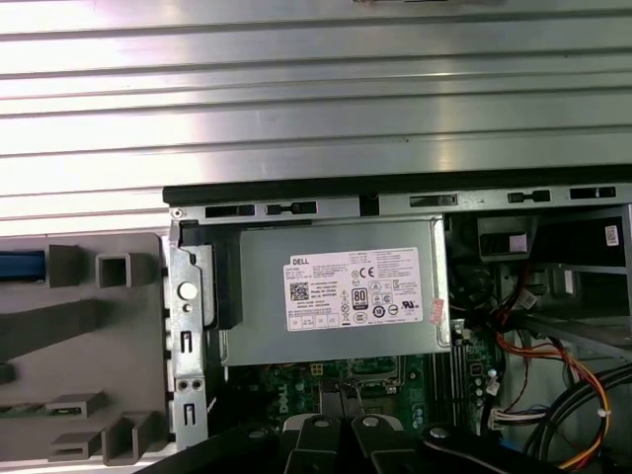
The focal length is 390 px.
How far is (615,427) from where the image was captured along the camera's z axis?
375 mm

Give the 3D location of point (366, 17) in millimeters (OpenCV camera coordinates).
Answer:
(50, -224, 387)

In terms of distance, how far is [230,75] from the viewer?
15.04 inches

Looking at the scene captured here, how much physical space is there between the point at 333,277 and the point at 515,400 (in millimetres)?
253

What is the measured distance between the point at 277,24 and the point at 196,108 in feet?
0.382

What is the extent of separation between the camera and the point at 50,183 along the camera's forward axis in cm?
37.6

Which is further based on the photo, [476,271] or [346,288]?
[476,271]

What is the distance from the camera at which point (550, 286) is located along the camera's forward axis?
14.57 inches

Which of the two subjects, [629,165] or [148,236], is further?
[148,236]

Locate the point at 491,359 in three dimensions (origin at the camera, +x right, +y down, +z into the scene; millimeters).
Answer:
(162, 110, 359)

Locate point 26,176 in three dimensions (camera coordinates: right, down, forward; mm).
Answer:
(-282, -63, 376)

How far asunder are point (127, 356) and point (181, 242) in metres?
0.220

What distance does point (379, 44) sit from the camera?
1.266ft

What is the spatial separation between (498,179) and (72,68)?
0.401 meters

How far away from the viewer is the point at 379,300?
0.221 m

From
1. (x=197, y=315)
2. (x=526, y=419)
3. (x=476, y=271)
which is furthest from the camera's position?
(x=476, y=271)

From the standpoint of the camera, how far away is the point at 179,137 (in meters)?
0.379

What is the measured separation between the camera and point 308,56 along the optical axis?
0.384 m

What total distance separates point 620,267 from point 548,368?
16.4cm

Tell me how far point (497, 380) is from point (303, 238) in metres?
0.247

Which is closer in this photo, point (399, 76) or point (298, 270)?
point (298, 270)

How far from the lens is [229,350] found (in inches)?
8.59

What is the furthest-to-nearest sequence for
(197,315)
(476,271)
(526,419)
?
(476,271)
(526,419)
(197,315)
